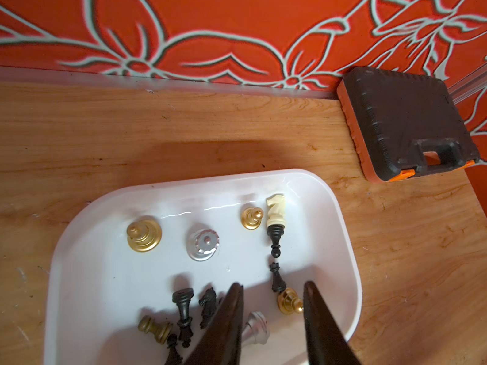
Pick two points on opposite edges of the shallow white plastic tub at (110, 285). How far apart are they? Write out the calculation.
True size ≈ 25.0 cm
Edge pixels: (51, 267), (356, 267)
Size in pixels = 356 - 51 = 305 px
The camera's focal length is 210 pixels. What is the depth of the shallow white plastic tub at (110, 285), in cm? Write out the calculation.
Distance = focal length * true size / size in pixels = 210 * 25.0 / 305 = 17.2 cm
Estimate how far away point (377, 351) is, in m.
0.265
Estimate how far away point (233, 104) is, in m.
0.303
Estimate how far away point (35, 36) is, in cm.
21.1
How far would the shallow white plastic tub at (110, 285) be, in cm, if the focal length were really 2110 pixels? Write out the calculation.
Distance = focal length * true size / size in pixels = 2110 * 25.0 / 305 = 173.0 cm
